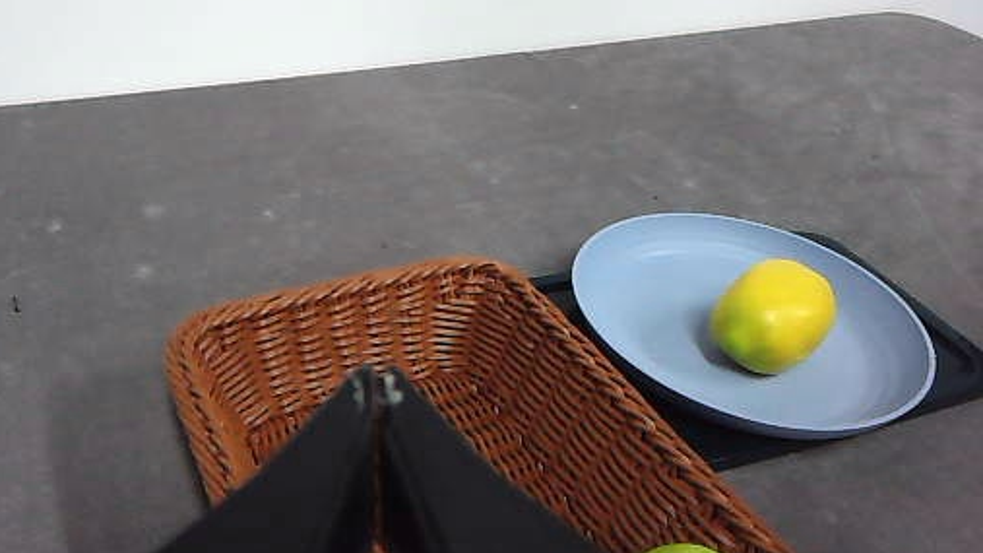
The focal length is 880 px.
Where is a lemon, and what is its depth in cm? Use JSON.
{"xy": [770, 315], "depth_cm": 47.3}
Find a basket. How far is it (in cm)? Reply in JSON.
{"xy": [479, 356], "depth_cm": 47.7}
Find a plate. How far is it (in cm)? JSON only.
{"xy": [654, 297], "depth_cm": 55.4}
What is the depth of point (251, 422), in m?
0.438
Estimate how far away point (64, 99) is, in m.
0.756
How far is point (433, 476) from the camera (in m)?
0.095
